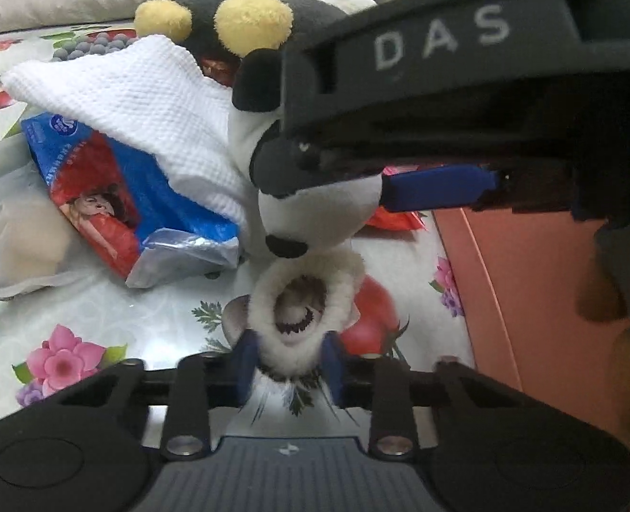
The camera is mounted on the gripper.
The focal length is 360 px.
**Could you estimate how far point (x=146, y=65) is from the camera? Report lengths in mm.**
159

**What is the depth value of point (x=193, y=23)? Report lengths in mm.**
244

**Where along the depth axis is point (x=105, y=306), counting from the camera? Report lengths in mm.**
155

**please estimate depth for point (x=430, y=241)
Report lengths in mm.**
270

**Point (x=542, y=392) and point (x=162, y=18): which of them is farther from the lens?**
point (x=162, y=18)

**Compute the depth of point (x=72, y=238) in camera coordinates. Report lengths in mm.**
153

